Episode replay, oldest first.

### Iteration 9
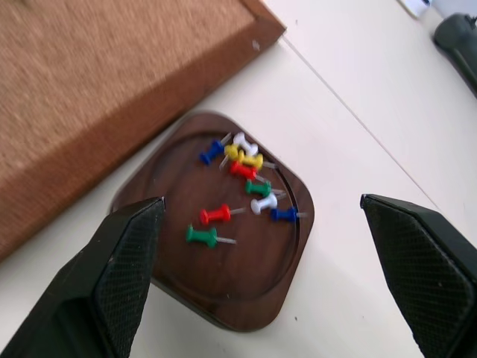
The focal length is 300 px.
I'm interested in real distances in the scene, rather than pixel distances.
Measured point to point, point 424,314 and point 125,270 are 7 centimeters apart.
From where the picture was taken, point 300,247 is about 18 centimeters away.

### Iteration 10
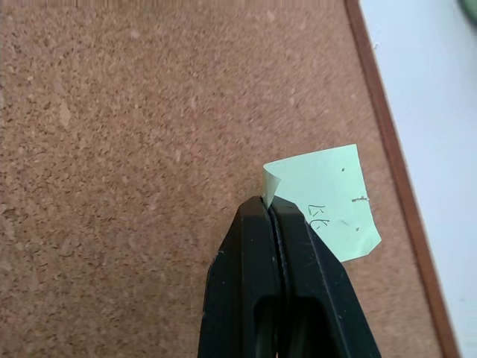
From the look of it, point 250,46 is 16 centimeters from the camera.

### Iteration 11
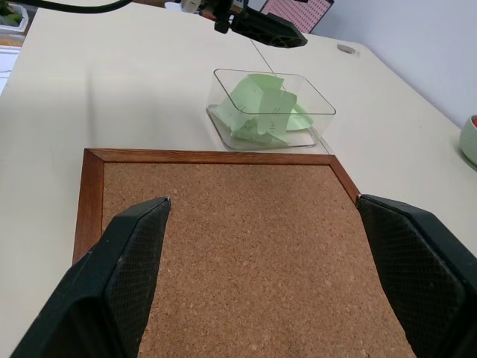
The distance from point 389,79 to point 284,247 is 67 centimeters.
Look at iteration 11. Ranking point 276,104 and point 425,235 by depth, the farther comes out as point 276,104.
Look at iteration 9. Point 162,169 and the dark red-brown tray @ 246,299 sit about 8 centimeters from each other.
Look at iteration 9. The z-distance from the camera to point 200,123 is 17 centimeters.
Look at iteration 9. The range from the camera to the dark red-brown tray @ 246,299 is 15 centimeters.
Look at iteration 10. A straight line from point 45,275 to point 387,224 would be 18 centimeters long.
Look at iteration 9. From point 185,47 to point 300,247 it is 14 centimeters.
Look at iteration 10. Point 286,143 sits 15 centimeters from the camera.
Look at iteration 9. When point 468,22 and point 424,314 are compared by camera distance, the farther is point 468,22.
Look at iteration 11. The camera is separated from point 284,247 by 27 centimeters.
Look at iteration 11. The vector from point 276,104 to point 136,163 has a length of 21 centimeters.
